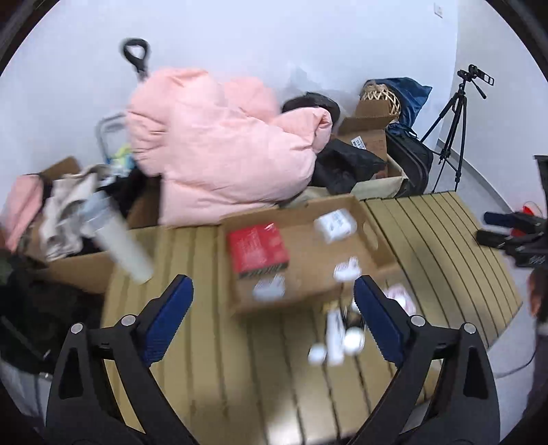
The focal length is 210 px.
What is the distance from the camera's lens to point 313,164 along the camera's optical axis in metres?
0.511

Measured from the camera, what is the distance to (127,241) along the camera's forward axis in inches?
13.18

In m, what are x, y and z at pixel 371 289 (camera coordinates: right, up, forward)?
(0.048, -0.035, 0.091)

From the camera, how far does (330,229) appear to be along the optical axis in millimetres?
437

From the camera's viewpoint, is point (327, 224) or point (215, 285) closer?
point (215, 285)

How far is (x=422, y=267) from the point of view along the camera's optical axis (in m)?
0.398

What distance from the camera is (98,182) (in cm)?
50.7

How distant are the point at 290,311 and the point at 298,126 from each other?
0.448m

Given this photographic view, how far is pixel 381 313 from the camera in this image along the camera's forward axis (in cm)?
7.7

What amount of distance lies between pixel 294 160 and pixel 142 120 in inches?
17.05

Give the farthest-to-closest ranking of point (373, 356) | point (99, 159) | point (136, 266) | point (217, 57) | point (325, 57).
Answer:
point (99, 159) > point (325, 57) > point (217, 57) > point (136, 266) > point (373, 356)

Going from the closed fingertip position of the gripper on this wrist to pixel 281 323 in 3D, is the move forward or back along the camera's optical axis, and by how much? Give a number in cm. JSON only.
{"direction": "forward", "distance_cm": 21.5}

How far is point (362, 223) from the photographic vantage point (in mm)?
453

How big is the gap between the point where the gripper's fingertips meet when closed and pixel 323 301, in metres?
0.268

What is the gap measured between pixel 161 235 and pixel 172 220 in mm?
67

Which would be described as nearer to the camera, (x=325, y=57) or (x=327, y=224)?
(x=327, y=224)

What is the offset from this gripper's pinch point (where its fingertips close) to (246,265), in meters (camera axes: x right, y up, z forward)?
(-0.048, -0.055, 0.262)

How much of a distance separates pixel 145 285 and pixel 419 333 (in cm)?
49.4

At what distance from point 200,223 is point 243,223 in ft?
0.375

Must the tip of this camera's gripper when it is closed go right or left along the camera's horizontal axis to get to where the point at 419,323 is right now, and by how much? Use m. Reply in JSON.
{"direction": "right", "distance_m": 0.059}

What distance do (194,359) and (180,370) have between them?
0.036 meters

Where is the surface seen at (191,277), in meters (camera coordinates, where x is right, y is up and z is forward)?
(-0.173, -0.127, 0.415)

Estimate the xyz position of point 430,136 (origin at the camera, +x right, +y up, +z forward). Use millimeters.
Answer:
(1035, 533, 1012)

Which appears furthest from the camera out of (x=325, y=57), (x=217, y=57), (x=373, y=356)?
(x=325, y=57)

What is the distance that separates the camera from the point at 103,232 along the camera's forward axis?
10.94 inches

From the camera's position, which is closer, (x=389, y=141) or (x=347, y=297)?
(x=347, y=297)

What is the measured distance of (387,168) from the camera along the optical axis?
2.290 feet
